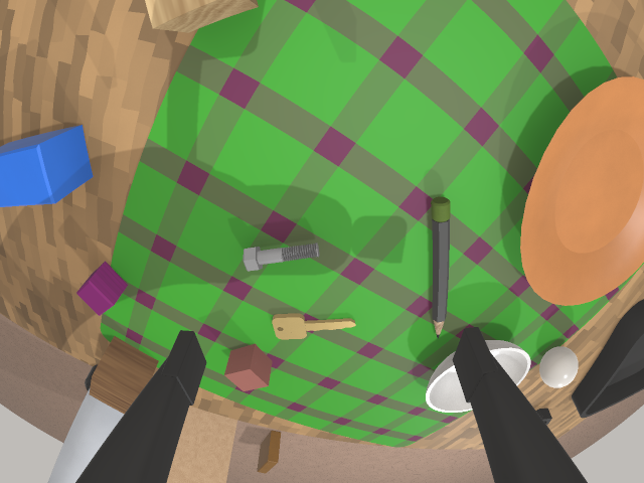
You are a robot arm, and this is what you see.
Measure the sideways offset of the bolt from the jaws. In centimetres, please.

2.8 left

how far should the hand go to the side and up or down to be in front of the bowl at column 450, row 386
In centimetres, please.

10.7 right and 13.2 down

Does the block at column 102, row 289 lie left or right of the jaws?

left

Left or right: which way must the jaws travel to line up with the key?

left

